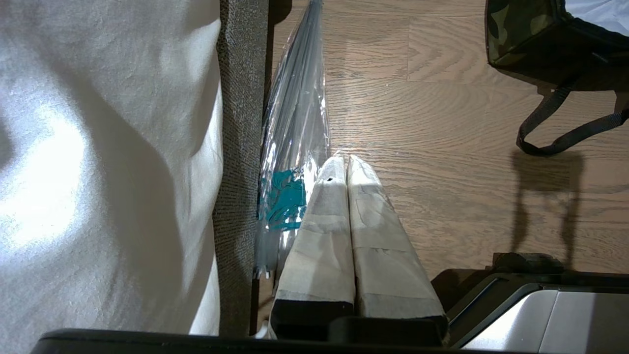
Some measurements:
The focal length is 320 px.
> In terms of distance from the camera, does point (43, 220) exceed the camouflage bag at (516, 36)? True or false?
False
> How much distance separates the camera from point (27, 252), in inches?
Looks like 4.6 inches.
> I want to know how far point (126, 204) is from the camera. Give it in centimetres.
That's 16.3 centimetres.
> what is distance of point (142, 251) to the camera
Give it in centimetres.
Estimated at 17.6 centimetres.
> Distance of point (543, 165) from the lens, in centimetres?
It's about 60.2 centimetres away.
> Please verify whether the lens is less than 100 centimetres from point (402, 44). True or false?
True
